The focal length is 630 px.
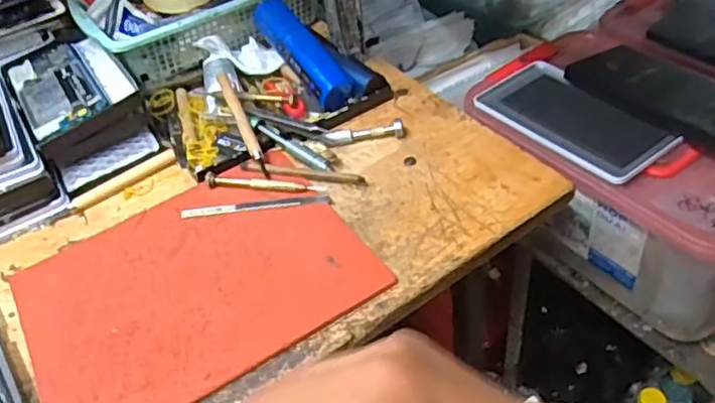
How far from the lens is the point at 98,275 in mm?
504

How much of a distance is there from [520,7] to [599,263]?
410 millimetres

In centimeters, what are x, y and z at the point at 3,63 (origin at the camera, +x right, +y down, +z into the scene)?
(-35.8, -13.9, 63.7)

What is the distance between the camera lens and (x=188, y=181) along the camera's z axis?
0.578 metres

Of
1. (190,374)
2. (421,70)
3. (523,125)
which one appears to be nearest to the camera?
(190,374)

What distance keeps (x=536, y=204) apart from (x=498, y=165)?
5.6cm

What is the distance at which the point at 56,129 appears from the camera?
1.813 feet

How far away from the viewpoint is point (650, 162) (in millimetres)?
556

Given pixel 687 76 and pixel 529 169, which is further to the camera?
pixel 687 76

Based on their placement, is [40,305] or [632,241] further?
[632,241]

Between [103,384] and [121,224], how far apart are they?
0.155m

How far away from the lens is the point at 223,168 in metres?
0.567

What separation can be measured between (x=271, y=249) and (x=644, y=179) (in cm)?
33.0

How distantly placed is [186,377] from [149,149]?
0.244 metres

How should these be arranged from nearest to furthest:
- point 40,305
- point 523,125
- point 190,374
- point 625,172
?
point 190,374 < point 40,305 < point 625,172 < point 523,125

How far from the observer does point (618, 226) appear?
0.566 m

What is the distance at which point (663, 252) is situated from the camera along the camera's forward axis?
54.8 centimetres

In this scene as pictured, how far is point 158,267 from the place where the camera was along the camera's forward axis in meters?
0.504

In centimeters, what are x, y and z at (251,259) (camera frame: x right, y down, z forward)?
(-8.4, 4.6, 49.7)

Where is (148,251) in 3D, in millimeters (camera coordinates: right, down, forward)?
(-171, 41, 517)

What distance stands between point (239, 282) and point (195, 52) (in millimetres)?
295

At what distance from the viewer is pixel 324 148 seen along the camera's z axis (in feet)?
1.875

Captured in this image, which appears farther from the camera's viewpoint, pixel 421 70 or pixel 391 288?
pixel 421 70
